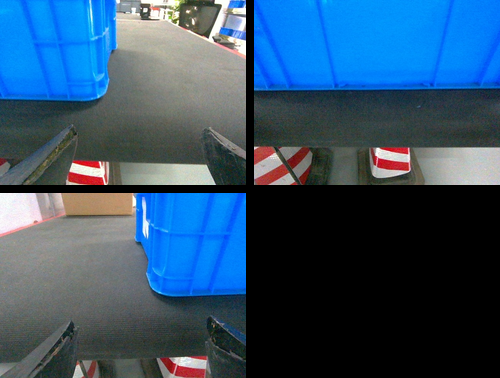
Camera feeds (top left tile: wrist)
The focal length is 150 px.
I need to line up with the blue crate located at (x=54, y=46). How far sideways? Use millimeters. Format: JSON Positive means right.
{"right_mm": -96}
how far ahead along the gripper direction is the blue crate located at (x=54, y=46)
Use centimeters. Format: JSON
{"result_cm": 11.0}
